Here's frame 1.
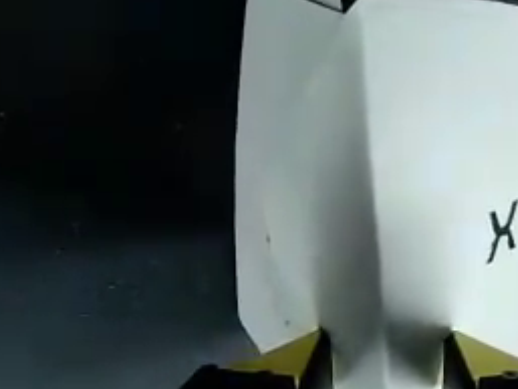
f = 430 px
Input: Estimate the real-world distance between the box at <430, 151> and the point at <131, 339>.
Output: 0.142 metres.
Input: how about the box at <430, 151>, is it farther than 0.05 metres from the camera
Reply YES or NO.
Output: YES.
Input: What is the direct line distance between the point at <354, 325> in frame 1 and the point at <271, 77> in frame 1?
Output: 0.065 metres.
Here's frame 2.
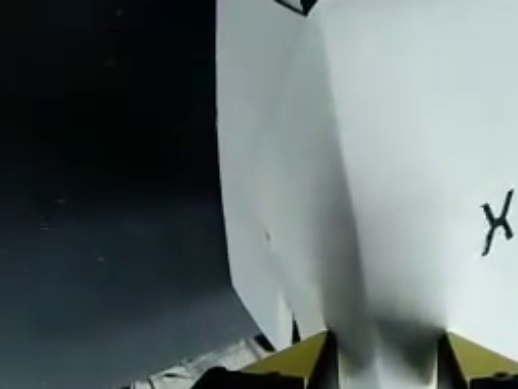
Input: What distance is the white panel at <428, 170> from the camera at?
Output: 0.087 metres.
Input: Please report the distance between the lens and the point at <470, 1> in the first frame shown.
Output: 0.079 metres.
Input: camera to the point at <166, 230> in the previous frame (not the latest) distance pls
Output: 0.143 metres.
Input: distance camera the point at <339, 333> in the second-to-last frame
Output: 0.109 metres.
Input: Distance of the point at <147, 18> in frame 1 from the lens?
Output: 0.098 metres.
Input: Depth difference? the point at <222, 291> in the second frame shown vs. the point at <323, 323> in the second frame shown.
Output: 0.084 metres.
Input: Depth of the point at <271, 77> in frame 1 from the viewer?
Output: 0.102 metres.
